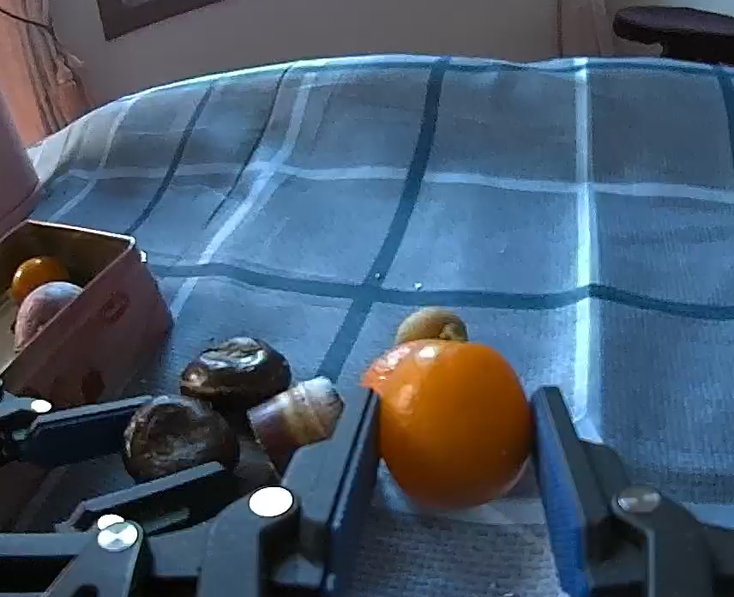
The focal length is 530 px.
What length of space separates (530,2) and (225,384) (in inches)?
88.40

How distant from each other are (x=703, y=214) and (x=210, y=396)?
268mm

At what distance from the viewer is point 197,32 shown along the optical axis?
1158mm

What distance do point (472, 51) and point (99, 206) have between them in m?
1.754

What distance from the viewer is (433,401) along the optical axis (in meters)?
0.107

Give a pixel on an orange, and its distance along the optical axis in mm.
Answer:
[454, 424], 105 mm

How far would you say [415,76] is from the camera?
1.166ft

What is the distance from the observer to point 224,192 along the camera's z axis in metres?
0.360

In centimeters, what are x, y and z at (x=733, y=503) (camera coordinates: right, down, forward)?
(11.4, 6.9, 12.9)

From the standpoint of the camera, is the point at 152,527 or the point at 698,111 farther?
the point at 698,111

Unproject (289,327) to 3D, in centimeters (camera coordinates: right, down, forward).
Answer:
(-3.7, 1.4, 24.5)

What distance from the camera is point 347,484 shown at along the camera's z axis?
0.291 feet

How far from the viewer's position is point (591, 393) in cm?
17.0

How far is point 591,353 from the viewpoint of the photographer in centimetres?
18.5

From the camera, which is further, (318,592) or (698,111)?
(698,111)

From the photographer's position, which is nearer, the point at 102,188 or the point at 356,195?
the point at 356,195

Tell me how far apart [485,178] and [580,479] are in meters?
0.253

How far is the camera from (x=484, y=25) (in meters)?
1.783
